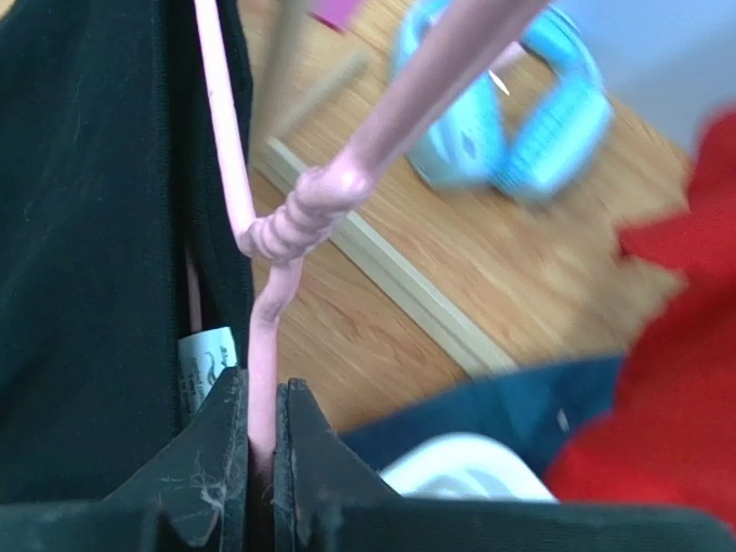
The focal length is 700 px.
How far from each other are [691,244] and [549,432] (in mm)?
189

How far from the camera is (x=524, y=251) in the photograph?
0.642m

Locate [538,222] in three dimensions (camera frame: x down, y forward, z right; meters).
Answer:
(-0.047, 0.653, 0.149)

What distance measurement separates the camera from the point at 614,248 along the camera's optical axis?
0.672 metres

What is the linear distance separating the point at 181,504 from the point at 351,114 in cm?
58.1

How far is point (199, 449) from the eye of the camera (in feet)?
0.302

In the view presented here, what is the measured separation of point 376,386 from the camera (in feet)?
1.876

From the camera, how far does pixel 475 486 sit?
44.0 centimetres

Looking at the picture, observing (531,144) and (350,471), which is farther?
(531,144)

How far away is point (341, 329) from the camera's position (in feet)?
1.889

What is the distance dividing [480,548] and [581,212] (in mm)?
665

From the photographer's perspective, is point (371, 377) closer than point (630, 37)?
Yes

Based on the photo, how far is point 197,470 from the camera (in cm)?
8.5

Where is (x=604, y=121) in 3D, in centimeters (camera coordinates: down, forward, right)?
(-12.1, 58.7, 18.4)

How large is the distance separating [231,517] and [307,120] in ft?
1.873

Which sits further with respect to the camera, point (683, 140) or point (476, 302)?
point (683, 140)

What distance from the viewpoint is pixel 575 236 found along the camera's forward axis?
26.00 inches
